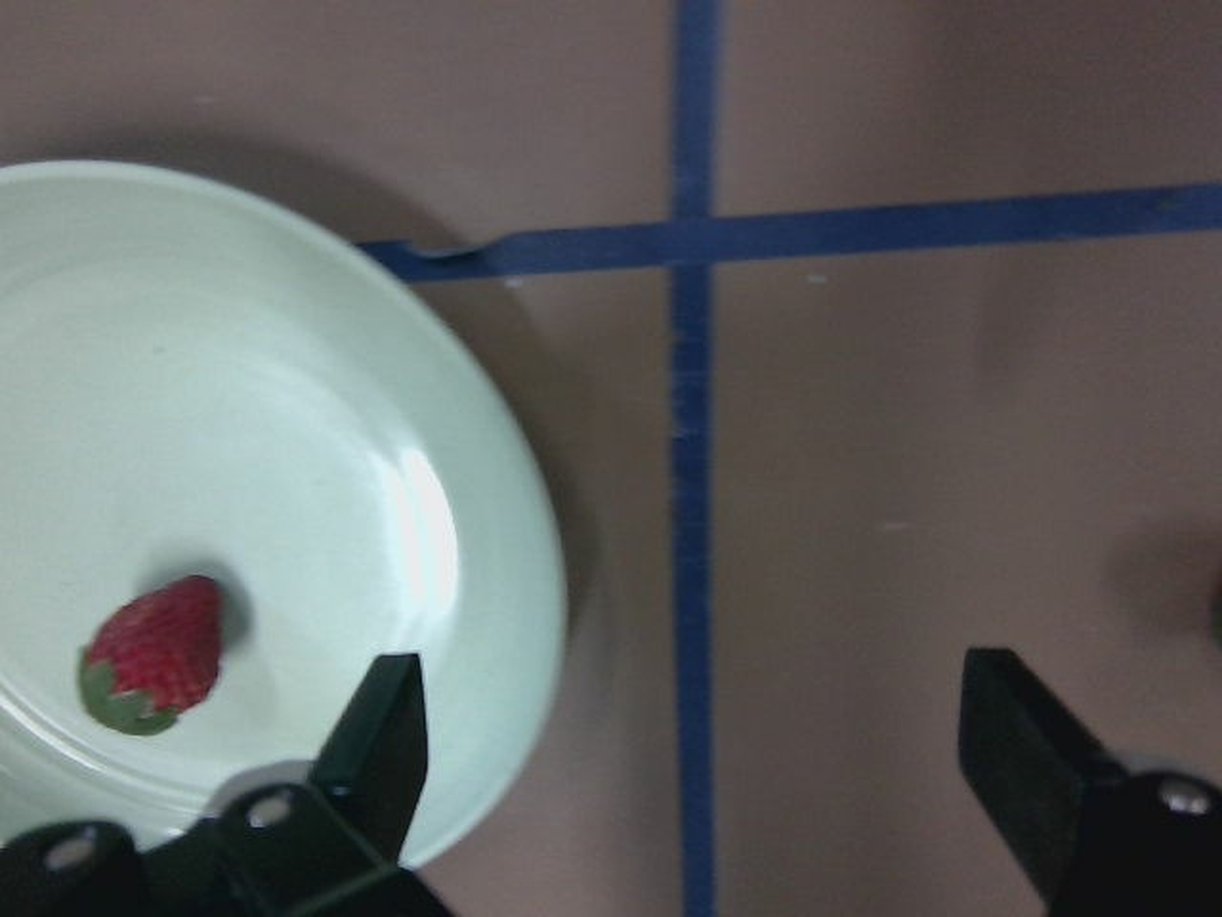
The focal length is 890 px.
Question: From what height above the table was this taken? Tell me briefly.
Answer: The camera is at 20.2 centimetres.

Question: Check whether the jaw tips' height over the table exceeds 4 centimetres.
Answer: yep

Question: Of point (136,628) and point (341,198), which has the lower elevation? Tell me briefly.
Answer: It's point (341,198).

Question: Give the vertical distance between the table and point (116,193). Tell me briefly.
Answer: It's 1.9 centimetres up.

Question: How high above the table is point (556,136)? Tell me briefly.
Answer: It's 0.0 centimetres up.

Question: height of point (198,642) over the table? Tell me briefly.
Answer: It's 2.1 centimetres up.

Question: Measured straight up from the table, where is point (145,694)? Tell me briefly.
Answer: Its height is 3.1 centimetres.

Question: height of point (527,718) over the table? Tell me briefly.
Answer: Its height is 1.9 centimetres.

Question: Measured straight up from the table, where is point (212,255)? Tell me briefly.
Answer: Its height is 1.5 centimetres.

